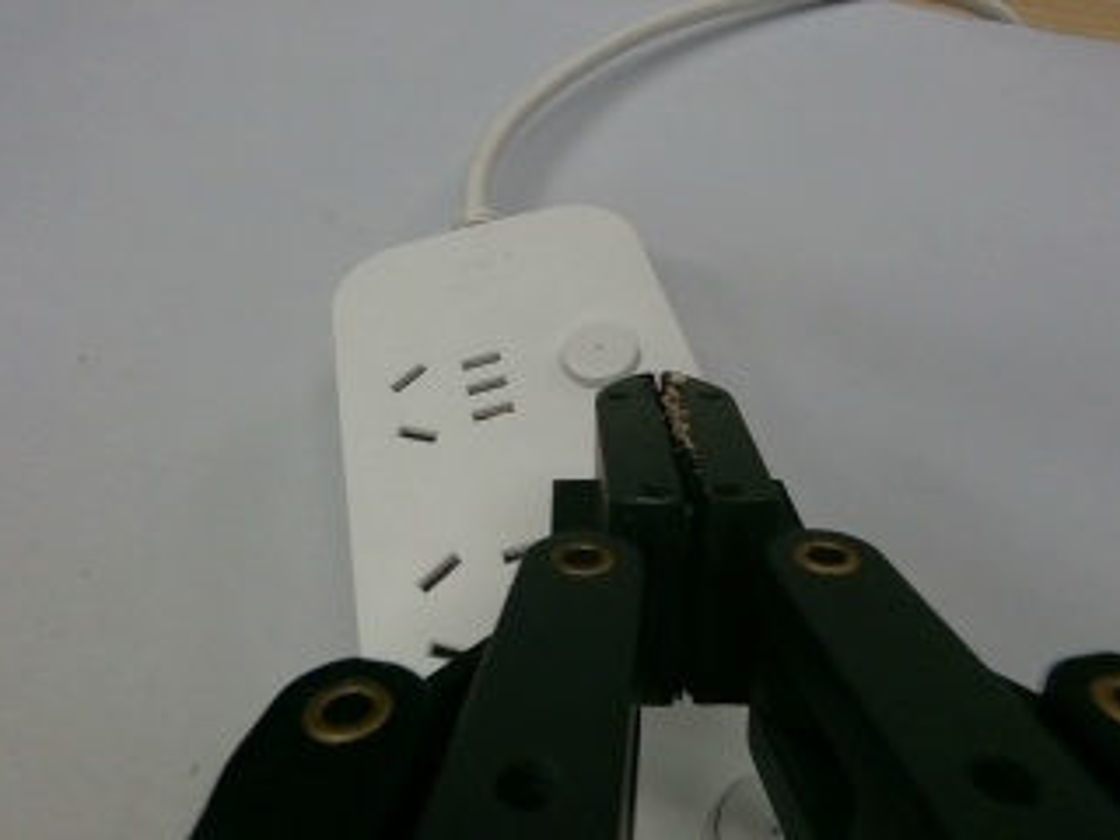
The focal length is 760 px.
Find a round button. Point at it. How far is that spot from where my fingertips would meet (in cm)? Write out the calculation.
Where the fingertips would meet: pixel (654, 463), depth ~ 11.2 cm
Round button: pixel (603, 348), depth ~ 14.3 cm
Ahead = object depth - fingertip depth = 14.3 - 11.2 = 3.1 cm
Right of the fingertips ~ -0.7 cm
Down from the fingertips ~ -2.0 cm
Total distance = sqrt(ahead**2 + right**2 + down**2) = sqrt(3.1**2 + (-0.7)**2 + (-2.0)**2) = 3.8 cm
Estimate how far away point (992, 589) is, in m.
0.141
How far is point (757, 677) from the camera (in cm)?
7.9
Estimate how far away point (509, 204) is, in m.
0.220
